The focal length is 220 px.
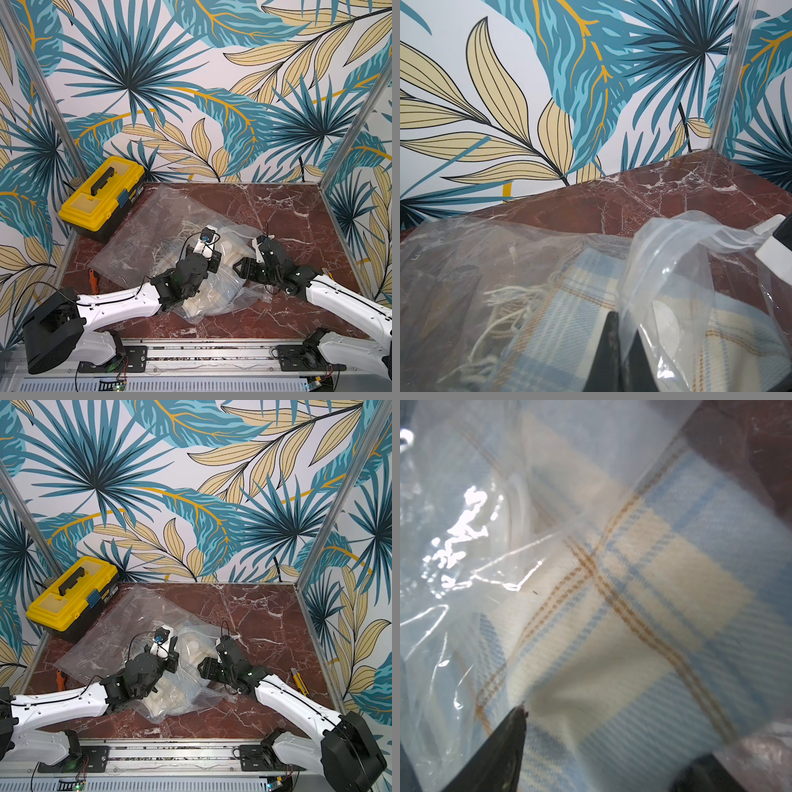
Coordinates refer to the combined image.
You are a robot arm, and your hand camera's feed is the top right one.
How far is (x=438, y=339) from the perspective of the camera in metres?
0.321

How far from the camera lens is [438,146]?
0.482m

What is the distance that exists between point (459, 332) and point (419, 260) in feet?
0.621

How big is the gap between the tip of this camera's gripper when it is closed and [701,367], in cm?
15.5

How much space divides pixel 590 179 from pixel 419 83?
39.7cm

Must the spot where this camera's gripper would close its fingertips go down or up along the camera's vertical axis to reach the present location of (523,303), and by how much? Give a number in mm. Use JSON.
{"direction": "down", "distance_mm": 102}

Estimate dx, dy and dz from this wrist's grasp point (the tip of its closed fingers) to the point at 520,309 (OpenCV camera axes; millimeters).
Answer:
(-120, 107, 243)

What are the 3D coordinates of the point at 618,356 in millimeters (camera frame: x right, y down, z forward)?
(8, 48, 70)

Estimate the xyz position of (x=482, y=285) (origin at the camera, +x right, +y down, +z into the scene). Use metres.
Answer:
(-0.182, 0.137, 0.380)

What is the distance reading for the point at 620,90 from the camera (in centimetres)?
55.4

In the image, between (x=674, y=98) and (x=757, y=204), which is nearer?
(x=757, y=204)

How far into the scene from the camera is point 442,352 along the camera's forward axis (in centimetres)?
30.6

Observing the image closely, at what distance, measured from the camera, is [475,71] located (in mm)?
442

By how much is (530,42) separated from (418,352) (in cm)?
50.3

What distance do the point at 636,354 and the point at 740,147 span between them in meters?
0.785

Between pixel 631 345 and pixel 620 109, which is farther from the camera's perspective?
pixel 620 109

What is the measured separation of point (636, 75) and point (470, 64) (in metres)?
0.361

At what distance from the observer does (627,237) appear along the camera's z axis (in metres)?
0.436

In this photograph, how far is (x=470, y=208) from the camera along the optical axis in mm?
564

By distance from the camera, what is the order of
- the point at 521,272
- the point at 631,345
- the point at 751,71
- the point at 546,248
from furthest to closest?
the point at 751,71, the point at 546,248, the point at 521,272, the point at 631,345

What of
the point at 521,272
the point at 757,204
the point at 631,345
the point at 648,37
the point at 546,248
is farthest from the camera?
the point at 648,37

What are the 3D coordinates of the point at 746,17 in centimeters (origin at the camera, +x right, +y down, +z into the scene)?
(40.2, -44.5, 53.9)

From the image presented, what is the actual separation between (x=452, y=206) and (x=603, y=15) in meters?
0.521

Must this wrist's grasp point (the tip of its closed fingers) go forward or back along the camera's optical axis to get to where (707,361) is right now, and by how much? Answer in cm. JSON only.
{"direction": "forward", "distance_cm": 9.5}

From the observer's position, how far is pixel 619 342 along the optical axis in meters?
0.075

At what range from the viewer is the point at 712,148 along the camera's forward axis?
0.749m
